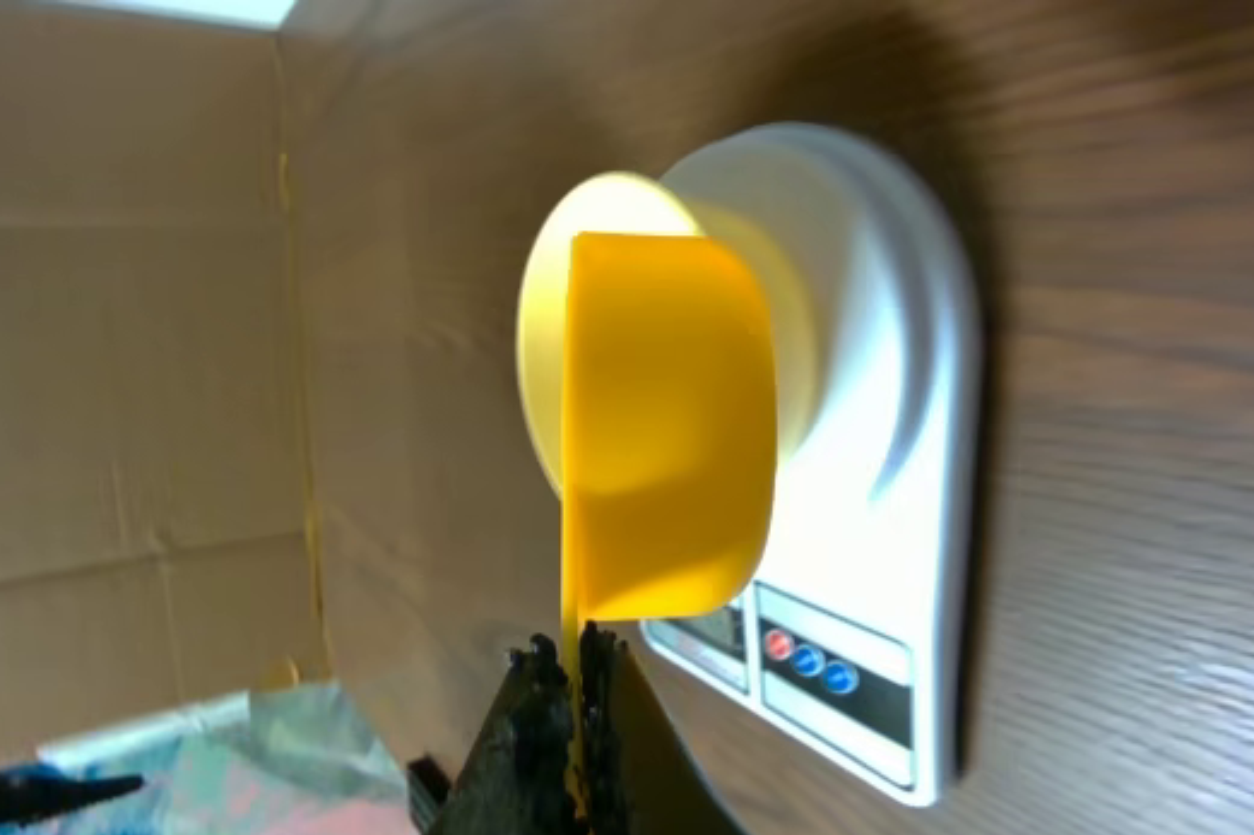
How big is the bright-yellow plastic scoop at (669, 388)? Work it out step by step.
True size ≈ 5.5 cm
Endpoints: (669, 237), (669, 614)
Apparent size = 614 − 237 = 377 px
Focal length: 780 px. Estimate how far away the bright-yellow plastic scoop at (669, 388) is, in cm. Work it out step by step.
Distance = focal length × true size ÷ apparent size = 780 × 5.5 ÷ 377 = 11.4 cm
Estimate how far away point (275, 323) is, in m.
0.951
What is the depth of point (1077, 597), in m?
0.216
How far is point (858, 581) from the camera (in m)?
0.252
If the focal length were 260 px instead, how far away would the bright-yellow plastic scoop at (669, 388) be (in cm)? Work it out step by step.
Distance = focal length × true size ÷ apparent size = 260 × 5.5 ÷ 377 = 3.8 cm
